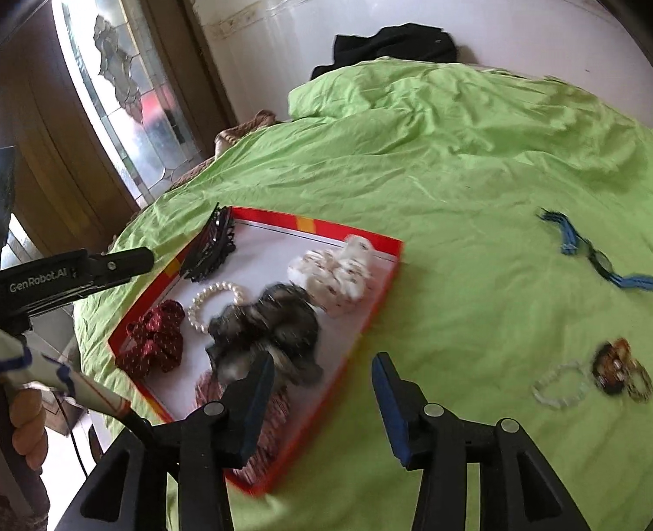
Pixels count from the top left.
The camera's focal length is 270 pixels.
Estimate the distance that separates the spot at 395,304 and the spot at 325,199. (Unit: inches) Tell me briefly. The 3D distance between the spot at 395,304 and the spot at 325,199 comes to 8.3 inches.
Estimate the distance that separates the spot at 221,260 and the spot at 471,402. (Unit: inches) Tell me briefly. The 3D distance between the spot at 221,260 and the spot at 471,402 comes to 12.3 inches.
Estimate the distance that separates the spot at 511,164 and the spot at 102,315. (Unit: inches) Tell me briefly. The 3D distance between the spot at 511,164 and the spot at 102,315 comes to 28.2 inches.
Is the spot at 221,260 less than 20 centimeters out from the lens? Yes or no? No
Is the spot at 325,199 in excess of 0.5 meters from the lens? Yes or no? No
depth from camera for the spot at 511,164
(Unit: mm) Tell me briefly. Looking through the camera, the spot at 511,164 is about 351 millimeters away.
